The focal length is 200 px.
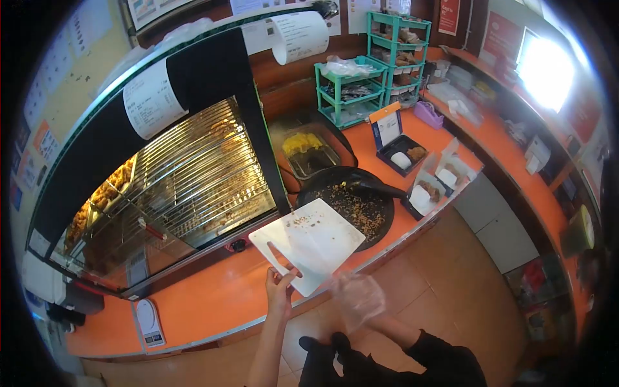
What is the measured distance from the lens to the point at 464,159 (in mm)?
809

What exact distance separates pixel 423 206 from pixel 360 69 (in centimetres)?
61.4

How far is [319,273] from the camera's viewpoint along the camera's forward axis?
0.460 meters

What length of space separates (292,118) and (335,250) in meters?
0.682

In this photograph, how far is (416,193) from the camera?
2.309 feet

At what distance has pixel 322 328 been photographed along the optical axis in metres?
1.262

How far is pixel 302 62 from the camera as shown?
79.7 cm

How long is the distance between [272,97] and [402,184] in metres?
0.712

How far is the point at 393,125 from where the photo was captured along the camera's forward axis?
0.852m

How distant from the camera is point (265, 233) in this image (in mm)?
494

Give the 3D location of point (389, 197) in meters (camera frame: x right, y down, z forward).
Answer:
(0.273, -0.012, 0.674)

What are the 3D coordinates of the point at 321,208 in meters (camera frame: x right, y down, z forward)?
(0.026, 0.027, 0.653)

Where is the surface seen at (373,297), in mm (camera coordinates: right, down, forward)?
(123, 198, 356)

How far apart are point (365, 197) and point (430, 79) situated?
1.047 m

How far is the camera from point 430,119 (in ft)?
3.175

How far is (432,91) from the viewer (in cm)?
100.4

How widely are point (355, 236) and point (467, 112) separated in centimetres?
112.9
